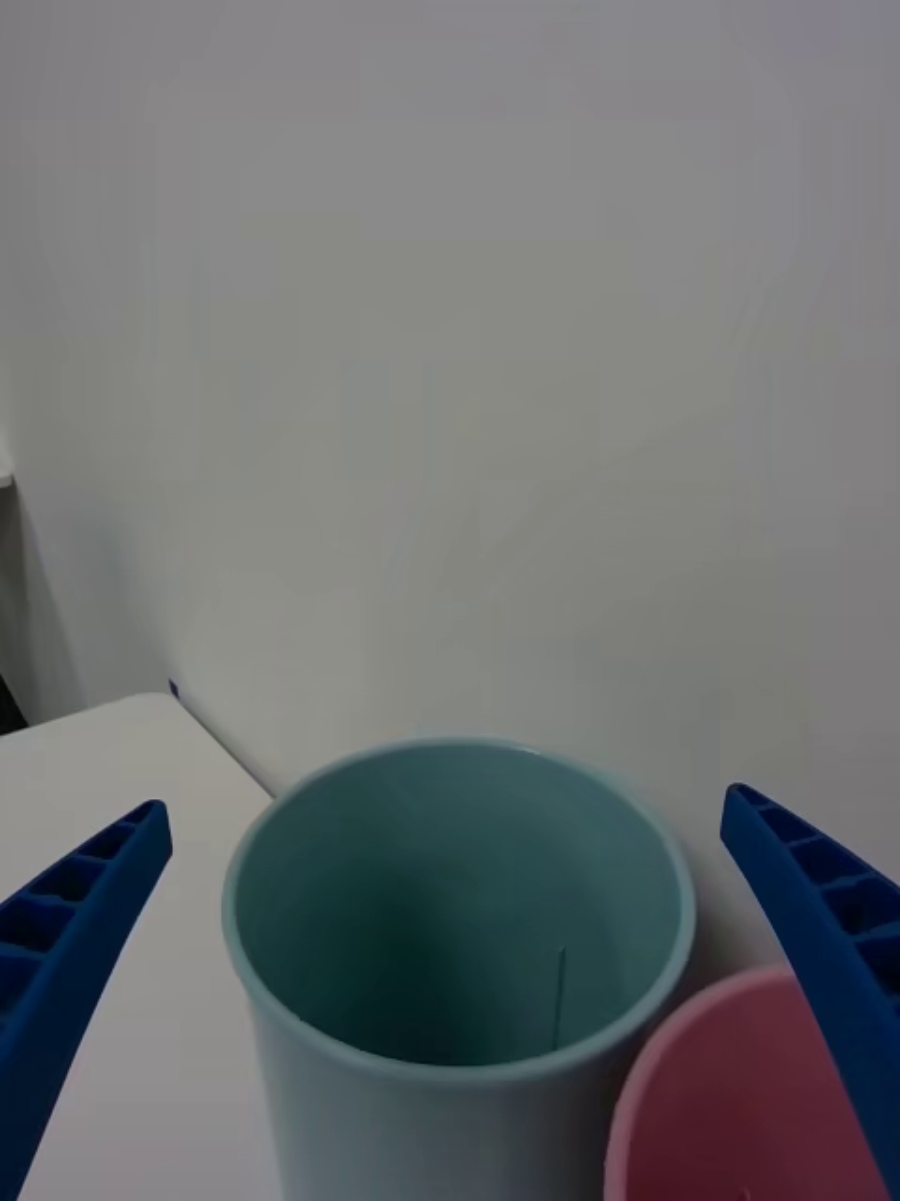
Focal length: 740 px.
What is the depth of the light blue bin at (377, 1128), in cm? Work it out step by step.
Real size ≈ 13.8 cm
Edge pixels: (235, 970), (685, 970)
Apparent size = 685 - 235 = 450 px
Depth = focal length · real size / apparent size = 740 · 13.8 / 450 = 22.7 cm
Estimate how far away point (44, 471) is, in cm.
105.2
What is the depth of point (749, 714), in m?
0.262
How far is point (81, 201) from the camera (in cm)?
66.5
